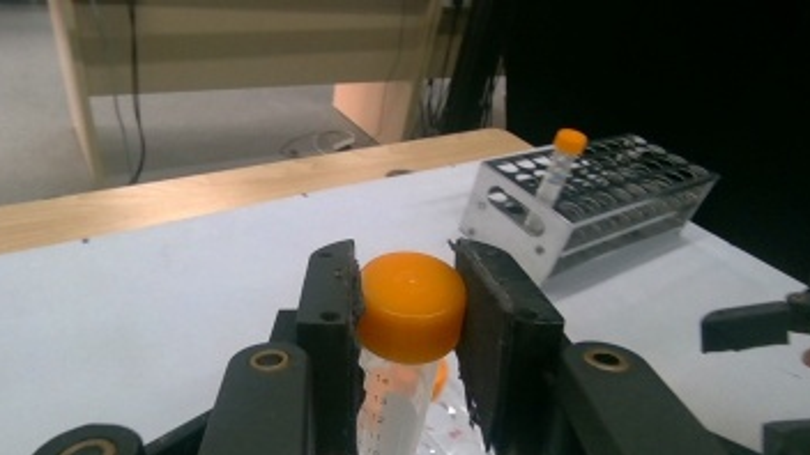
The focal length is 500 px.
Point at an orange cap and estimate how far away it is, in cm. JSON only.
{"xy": [410, 325], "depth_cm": 9.5}
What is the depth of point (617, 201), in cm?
42.3
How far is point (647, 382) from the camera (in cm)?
6.7
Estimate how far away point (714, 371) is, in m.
0.386
